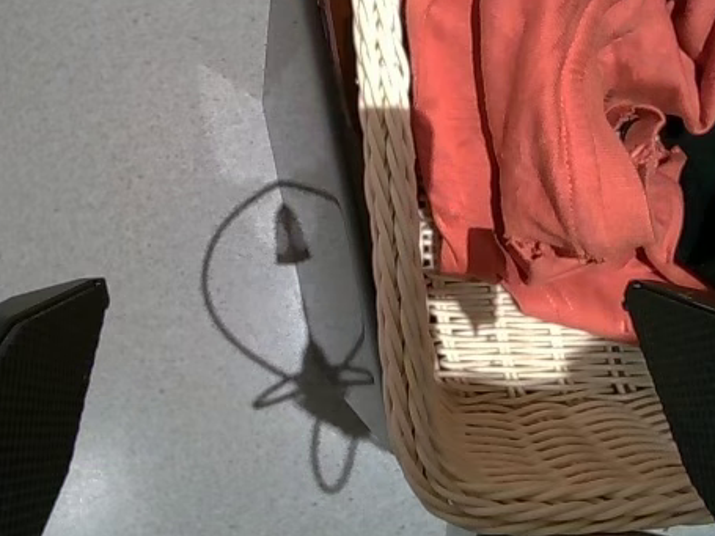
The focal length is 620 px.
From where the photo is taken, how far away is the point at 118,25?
0.603 meters

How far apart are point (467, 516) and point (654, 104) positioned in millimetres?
174

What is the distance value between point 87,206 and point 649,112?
53.5cm

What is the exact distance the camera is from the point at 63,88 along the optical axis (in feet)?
1.990

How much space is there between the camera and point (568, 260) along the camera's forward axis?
244mm

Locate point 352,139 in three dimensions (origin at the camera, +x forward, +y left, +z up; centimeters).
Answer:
(24.8, 0.2, 5.2)

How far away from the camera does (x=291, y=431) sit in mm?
622

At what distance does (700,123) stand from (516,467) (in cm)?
15.4

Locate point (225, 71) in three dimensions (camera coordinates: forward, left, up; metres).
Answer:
(0.607, 0.135, 0.200)

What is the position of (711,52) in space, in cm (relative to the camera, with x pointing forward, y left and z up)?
(24.6, -13.6, 8.4)

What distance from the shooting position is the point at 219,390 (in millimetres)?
621

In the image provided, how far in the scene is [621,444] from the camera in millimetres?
253

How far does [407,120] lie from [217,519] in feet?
1.775

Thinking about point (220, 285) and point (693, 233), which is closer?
point (693, 233)

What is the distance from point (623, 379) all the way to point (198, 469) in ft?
1.548

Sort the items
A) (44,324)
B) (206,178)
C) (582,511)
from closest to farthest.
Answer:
(44,324)
(582,511)
(206,178)

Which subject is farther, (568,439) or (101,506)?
(101,506)

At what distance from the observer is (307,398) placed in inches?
24.44

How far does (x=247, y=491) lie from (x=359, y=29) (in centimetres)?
52.9

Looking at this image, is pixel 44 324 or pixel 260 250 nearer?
pixel 44 324

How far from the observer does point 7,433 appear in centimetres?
7.3

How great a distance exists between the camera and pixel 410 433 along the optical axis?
0.209m

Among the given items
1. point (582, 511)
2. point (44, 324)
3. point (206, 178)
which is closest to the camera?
point (44, 324)
